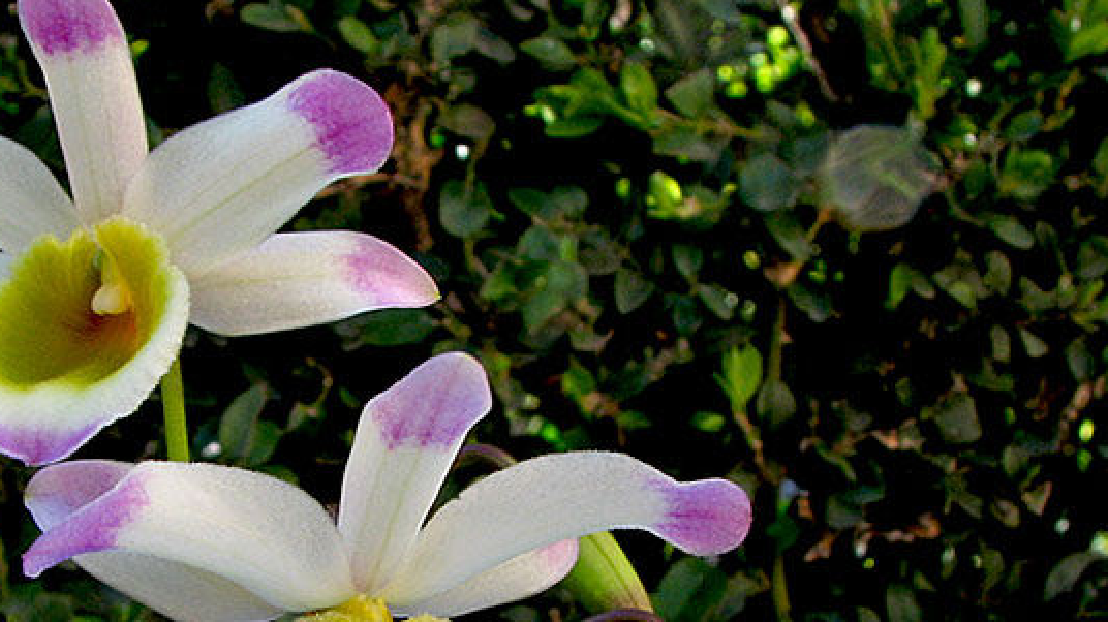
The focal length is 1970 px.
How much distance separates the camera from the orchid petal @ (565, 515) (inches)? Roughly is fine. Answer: Approximately 6 in.
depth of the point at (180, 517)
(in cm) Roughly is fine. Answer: Approximately 16 cm.
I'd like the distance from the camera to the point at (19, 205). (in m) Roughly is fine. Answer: Approximately 0.17 m.
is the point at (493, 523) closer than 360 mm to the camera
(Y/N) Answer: Y.
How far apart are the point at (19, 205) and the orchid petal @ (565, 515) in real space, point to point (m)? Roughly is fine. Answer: Approximately 0.05 m.
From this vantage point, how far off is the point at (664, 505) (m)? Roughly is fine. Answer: Approximately 0.16 m.
